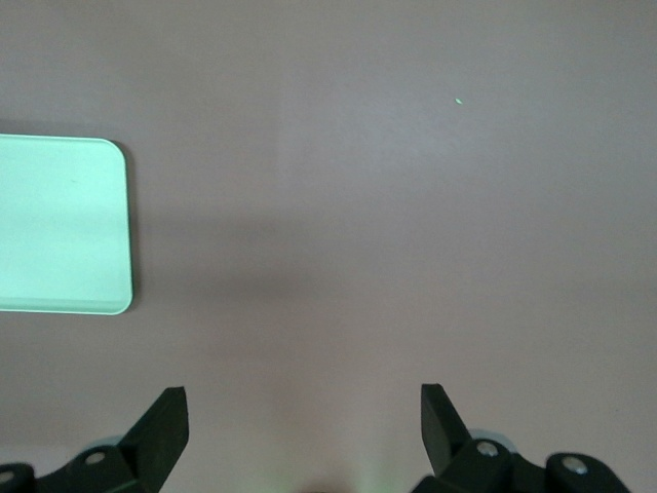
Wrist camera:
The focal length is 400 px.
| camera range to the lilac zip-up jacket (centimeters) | no lilac zip-up jacket visible |
| range the spot at pixel (464,375) to the spot at pixel (185,239) (centimeters) | 49.4 |
| tray in view | 1 |
